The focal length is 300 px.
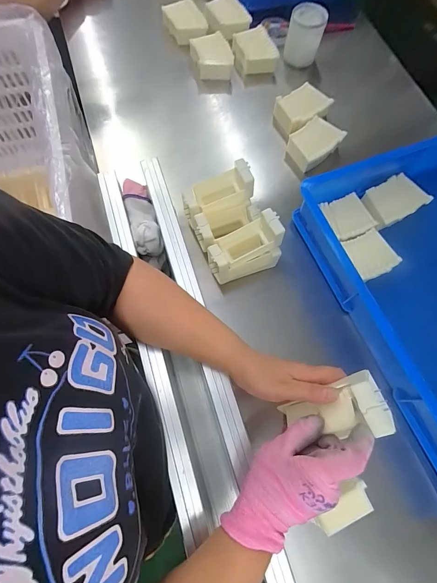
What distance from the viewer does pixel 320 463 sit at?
0.835 ft

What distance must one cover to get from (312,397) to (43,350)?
0.25 metres

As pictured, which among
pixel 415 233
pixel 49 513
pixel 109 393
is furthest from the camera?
pixel 415 233

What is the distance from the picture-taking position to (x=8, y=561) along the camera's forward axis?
0.15 metres

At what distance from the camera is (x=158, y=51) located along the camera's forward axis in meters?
0.90

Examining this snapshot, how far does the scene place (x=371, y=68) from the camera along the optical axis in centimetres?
127.5

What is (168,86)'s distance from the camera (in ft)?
3.02

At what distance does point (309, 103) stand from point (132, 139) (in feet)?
2.57

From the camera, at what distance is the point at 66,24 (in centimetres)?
93.3

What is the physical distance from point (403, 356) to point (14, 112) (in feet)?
3.27

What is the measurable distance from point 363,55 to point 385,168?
36.38 inches

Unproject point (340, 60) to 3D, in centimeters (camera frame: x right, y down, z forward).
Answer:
(44.9, -85.3, 117.5)

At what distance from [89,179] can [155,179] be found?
107mm

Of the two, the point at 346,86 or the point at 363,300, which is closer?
the point at 363,300

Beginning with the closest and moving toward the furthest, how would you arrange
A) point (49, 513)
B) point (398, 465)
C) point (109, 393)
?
point (49, 513), point (109, 393), point (398, 465)

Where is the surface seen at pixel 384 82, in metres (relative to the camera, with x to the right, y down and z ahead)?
(0.710, -0.894, 1.364)

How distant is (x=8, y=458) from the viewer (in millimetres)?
167

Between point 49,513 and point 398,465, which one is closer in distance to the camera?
point 49,513

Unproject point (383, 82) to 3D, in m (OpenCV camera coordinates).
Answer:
(0.706, -0.892, 1.364)

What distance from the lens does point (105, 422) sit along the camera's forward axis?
0.23 m

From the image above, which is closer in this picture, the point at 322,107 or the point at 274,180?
the point at 322,107

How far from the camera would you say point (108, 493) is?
0.21 m

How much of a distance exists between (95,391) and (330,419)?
22.5cm
